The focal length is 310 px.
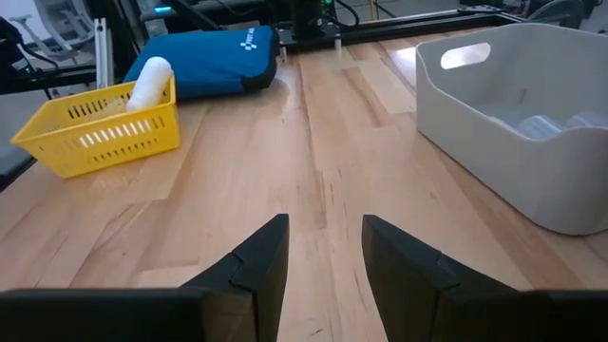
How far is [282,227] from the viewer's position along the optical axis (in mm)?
92

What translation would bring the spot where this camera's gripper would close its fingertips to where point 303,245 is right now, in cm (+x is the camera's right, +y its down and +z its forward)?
(-0.9, 3.3, 11.0)

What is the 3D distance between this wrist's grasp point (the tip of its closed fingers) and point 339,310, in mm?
93

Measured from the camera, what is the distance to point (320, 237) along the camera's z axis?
0.224 m

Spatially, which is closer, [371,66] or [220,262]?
[220,262]

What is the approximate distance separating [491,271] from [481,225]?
0.125 feet

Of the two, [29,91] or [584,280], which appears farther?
[29,91]

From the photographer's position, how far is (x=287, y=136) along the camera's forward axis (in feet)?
1.135

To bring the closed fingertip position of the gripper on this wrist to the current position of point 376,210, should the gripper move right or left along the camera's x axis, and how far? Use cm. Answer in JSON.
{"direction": "right", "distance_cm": 4.7}

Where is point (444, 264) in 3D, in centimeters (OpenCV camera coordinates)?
(3.2, 2.1, 6.9)

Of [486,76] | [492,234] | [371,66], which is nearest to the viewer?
[492,234]

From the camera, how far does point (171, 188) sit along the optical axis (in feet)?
0.959

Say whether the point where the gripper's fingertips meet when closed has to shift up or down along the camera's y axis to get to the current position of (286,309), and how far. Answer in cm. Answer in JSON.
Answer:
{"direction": "down", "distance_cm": 6.2}

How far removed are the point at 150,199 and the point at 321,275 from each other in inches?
7.04

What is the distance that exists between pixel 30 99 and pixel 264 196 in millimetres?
676

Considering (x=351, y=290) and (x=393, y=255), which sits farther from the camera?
(x=351, y=290)

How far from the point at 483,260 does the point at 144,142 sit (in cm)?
32.8

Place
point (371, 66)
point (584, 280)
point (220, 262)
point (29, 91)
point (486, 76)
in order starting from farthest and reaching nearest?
point (29, 91) > point (371, 66) > point (486, 76) > point (584, 280) > point (220, 262)

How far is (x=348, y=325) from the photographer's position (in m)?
0.170

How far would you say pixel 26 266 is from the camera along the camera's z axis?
9.24 inches

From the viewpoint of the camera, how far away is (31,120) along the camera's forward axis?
326mm

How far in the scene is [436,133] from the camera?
0.282m

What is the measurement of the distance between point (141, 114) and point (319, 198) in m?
0.201

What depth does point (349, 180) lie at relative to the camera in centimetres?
27.1

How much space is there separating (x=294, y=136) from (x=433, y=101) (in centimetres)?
14.7

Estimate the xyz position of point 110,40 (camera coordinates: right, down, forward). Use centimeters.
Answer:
(-35.1, -24.3, 56.0)

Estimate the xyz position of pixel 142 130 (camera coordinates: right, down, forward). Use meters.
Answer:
(-0.167, -0.044, 0.323)
